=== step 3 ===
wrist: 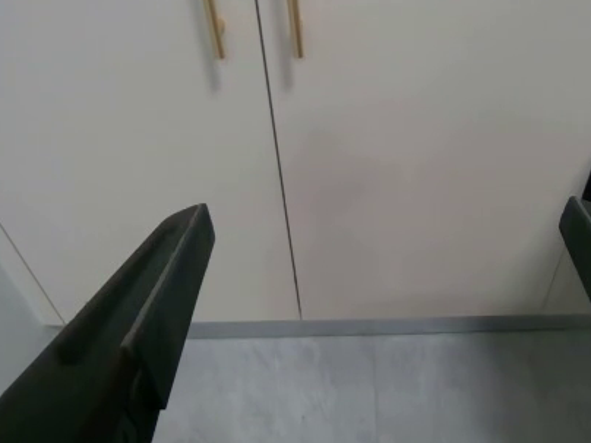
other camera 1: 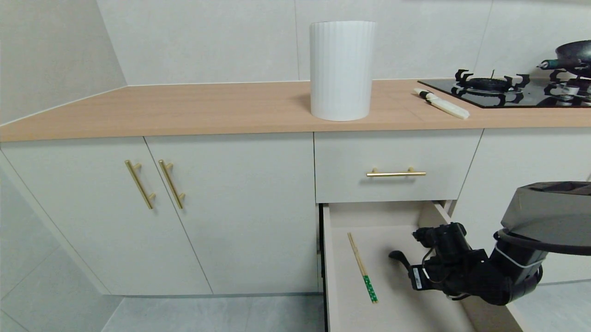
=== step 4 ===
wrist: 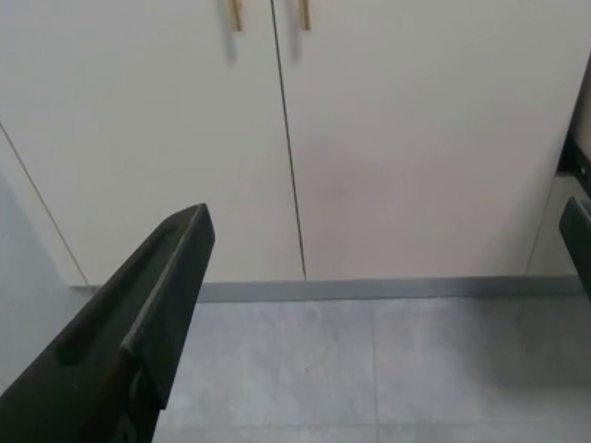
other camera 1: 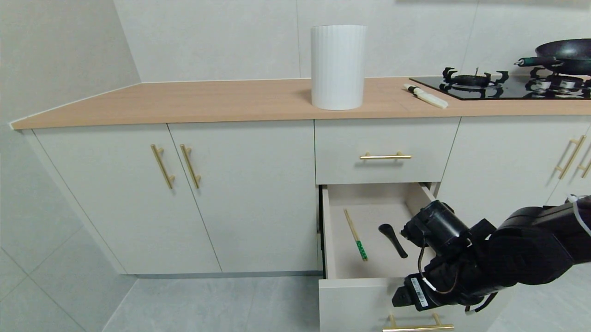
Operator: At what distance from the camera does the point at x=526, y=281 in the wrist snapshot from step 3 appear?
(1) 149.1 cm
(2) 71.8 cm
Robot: 2
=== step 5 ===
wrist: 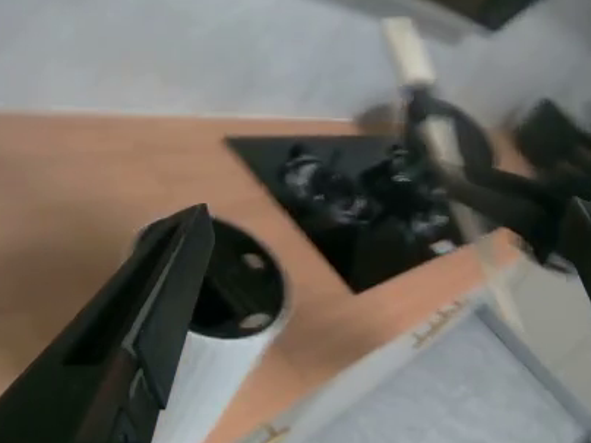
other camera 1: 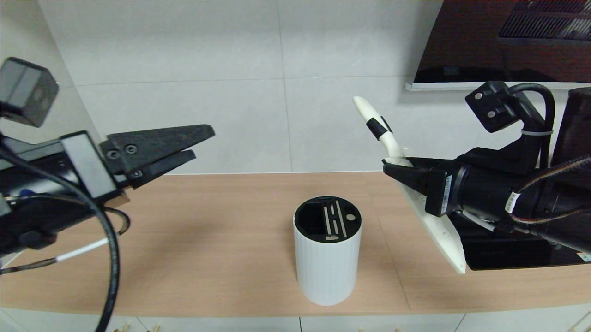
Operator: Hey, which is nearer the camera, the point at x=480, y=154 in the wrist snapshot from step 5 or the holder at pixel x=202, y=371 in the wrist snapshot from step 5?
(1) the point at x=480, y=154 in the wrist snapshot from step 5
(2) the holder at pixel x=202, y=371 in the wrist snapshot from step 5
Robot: 2
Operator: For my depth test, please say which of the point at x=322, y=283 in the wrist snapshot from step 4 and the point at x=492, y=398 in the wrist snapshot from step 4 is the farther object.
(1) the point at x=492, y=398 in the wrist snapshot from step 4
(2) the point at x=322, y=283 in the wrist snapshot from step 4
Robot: 2
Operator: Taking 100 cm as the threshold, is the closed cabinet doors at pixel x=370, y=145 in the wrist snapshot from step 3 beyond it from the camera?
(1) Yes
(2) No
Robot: 2
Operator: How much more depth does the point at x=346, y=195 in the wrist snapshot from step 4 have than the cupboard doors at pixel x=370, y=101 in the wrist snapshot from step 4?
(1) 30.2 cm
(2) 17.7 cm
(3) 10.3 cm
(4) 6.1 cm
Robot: 3
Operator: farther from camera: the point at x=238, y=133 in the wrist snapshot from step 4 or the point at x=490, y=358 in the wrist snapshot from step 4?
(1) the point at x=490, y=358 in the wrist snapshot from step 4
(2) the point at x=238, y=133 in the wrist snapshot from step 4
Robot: 1
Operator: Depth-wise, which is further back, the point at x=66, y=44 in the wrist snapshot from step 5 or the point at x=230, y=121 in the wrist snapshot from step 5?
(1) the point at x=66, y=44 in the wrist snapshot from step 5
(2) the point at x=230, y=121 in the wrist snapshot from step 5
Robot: 2
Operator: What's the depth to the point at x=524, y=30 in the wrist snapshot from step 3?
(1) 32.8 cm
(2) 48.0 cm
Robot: 2
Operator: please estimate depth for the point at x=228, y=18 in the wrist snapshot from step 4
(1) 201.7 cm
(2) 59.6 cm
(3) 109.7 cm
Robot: 2
